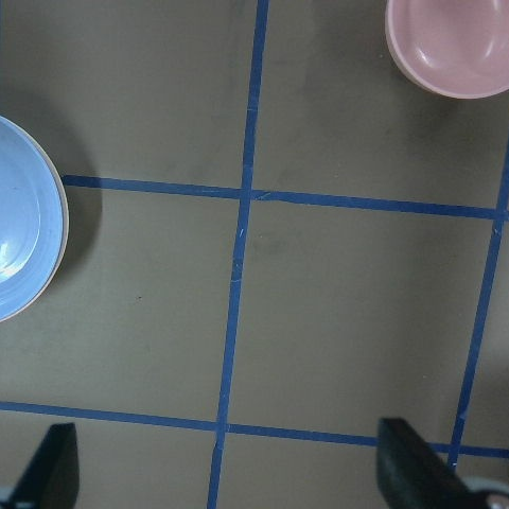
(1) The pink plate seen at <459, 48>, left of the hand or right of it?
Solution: Right.
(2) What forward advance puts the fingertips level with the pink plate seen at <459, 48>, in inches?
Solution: 11.5 inches.
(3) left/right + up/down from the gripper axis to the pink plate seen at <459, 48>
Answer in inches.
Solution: 8.8 inches right, then 8.1 inches up.
